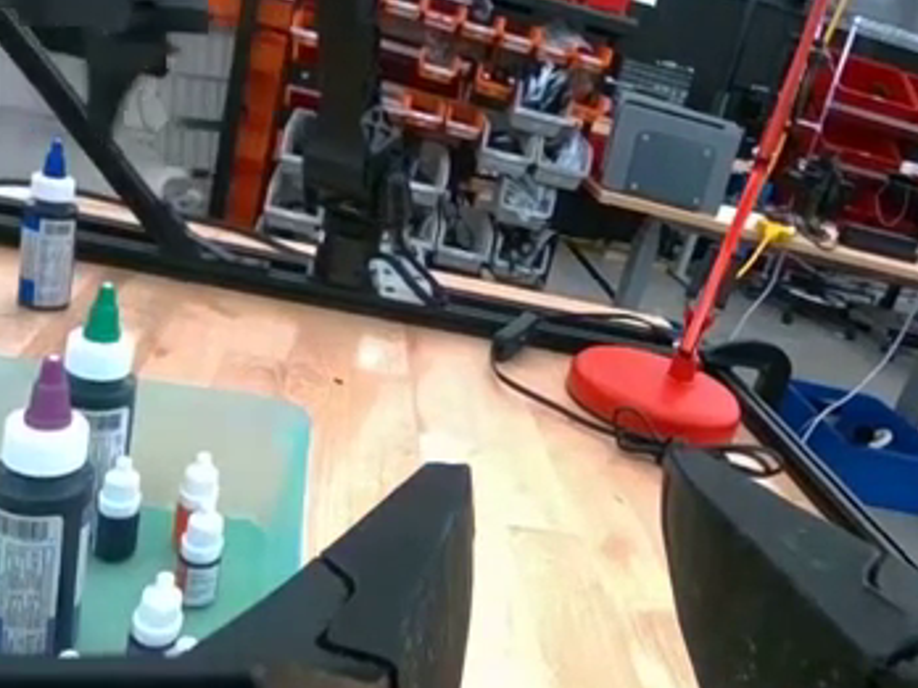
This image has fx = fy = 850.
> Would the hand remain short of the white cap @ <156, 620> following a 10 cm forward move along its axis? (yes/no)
yes
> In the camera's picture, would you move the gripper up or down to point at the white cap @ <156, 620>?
In image space, the end effector points at the white cap @ <156, 620> after moving down.
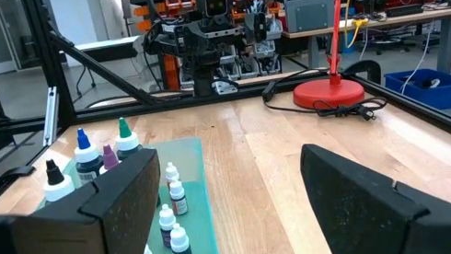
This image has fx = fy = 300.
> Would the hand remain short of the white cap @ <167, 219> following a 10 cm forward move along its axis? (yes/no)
yes
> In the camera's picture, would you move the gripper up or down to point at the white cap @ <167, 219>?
In image space, the end effector points at the white cap @ <167, 219> after moving down.
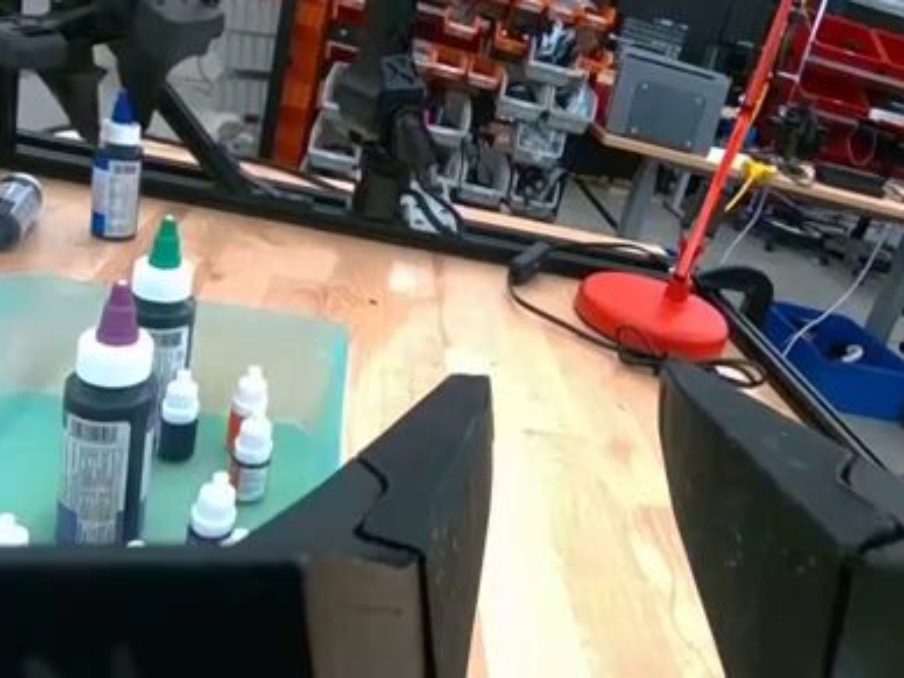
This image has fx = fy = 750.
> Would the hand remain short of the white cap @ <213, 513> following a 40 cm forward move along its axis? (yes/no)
no
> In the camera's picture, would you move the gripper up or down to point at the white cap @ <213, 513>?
In image space, the end effector points at the white cap @ <213, 513> after moving down.
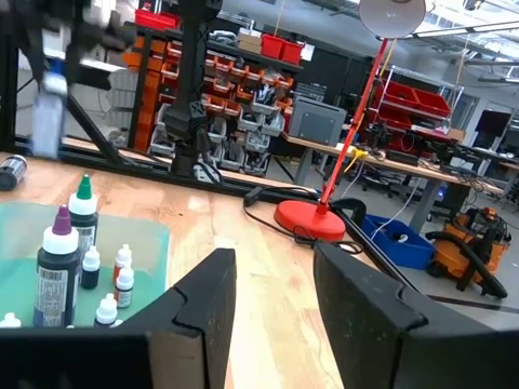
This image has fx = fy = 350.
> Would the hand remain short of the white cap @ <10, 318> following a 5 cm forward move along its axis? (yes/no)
yes
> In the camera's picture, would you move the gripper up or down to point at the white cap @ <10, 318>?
In image space, the end effector points at the white cap @ <10, 318> after moving down.
